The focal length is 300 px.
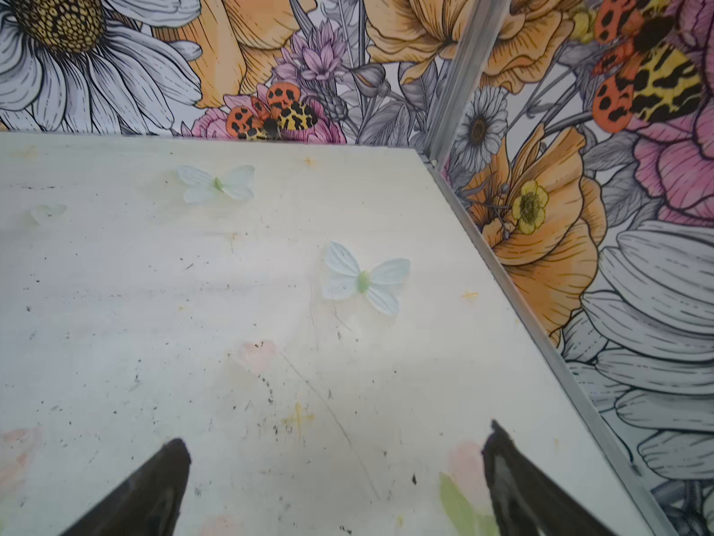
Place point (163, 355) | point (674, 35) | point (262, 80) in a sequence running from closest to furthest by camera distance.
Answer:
point (163, 355) < point (674, 35) < point (262, 80)

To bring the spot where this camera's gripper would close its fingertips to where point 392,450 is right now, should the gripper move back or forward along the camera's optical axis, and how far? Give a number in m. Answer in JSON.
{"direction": "forward", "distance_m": 0.138}

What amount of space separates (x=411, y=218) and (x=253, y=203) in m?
0.213

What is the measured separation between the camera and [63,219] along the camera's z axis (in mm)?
310

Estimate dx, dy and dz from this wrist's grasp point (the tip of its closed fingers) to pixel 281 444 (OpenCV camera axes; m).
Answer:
(-0.050, 0.070, 0.125)

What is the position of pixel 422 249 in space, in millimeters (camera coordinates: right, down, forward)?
(81, -21, 386)

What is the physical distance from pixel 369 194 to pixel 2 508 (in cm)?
43.5

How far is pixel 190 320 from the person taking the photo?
0.870ft

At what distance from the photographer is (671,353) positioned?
0.281 metres

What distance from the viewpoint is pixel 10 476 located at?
17.3 centimetres

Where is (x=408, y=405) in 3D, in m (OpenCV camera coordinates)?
(0.043, 0.110, 0.255)

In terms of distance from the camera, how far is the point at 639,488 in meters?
0.250

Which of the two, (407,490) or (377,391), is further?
(377,391)

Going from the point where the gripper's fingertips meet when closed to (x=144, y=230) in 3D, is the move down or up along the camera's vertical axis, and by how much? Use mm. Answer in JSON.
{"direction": "up", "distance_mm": 93}

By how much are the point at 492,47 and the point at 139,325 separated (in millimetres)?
568

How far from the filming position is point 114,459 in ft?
0.621

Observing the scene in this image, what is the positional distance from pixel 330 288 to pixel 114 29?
43.5 centimetres

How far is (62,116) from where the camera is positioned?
1.427 ft

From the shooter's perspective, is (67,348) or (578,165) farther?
(578,165)

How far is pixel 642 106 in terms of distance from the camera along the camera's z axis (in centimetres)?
29.5

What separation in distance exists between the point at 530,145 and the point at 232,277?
0.402 m

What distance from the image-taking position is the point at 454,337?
309mm

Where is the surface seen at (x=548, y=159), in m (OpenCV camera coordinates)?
(0.232, -0.122, 0.389)

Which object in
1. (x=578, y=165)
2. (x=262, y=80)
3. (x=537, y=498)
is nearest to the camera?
(x=537, y=498)

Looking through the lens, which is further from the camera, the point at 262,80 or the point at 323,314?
the point at 262,80

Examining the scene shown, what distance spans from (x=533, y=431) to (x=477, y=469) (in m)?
0.066

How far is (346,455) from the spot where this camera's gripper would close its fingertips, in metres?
0.150
